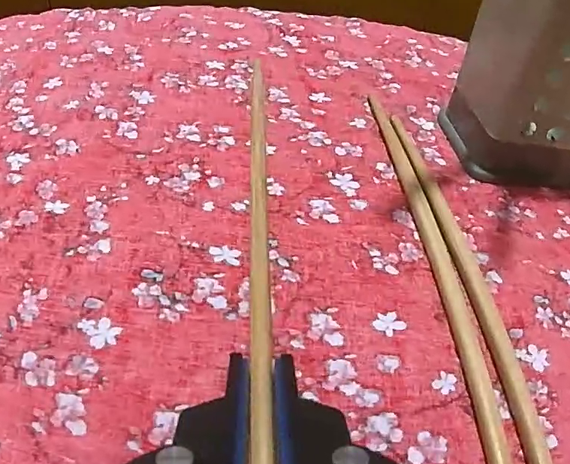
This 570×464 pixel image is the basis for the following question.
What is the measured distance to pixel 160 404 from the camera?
0.388 ft

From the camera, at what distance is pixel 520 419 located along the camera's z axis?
12.3 cm

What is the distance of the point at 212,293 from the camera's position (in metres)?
0.145

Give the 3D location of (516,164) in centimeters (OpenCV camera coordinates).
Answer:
(11.1, -3.3, 20.1)

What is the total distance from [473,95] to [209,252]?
0.145 meters

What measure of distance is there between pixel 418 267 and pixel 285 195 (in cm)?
5.8

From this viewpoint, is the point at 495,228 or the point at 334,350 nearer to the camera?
the point at 334,350

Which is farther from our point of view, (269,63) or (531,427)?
(269,63)

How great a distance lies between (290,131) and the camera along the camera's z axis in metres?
0.210

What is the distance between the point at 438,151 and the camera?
0.217m

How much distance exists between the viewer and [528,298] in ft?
0.524

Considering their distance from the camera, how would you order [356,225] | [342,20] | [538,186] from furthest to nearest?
[342,20] → [538,186] → [356,225]

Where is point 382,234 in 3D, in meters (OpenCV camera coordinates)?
(0.037, 0.001, 0.173)

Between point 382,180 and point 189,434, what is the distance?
0.461 ft

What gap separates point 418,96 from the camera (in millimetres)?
248

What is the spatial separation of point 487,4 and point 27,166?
0.217 m

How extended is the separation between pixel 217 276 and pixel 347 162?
0.083m

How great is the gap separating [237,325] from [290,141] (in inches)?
3.80

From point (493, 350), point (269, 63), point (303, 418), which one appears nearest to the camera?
point (303, 418)

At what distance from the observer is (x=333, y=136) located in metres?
0.211

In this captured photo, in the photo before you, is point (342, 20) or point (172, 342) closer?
point (172, 342)

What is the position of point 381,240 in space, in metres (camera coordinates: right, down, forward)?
(0.036, 0.003, 0.171)

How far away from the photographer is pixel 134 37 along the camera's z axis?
10.27 inches
